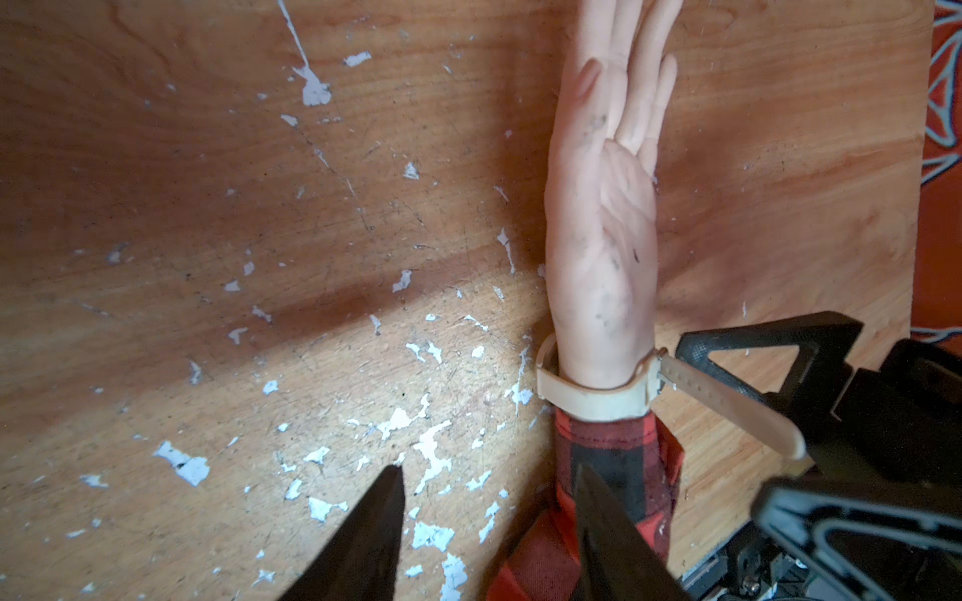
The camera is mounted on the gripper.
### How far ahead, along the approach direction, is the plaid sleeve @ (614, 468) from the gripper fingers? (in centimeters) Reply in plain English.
The fingertips would draw level with the plaid sleeve @ (614, 468) after a forward move of 4.7 cm.

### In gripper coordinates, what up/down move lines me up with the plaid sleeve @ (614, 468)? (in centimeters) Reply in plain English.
The TCP, moving up or down in the tool frame to center on the plaid sleeve @ (614, 468), needs to go 5.7 cm down.

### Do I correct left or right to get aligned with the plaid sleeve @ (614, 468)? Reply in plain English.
From the hand's current position, the plaid sleeve @ (614, 468) is to the right.

